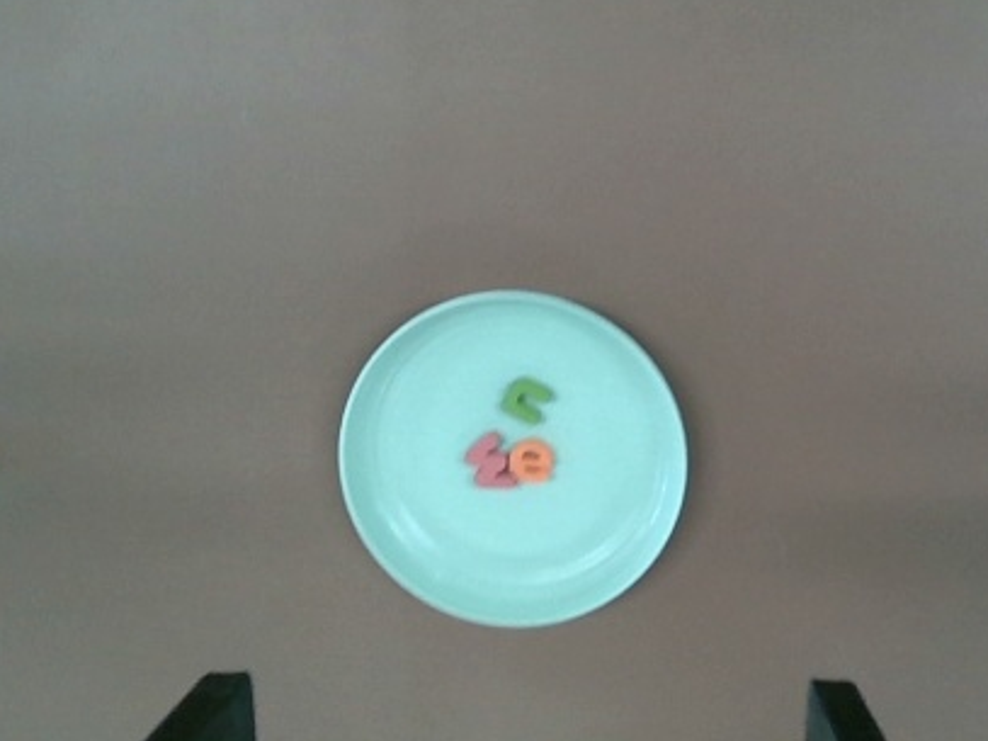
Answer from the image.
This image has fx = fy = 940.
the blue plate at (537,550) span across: 0.198 m.
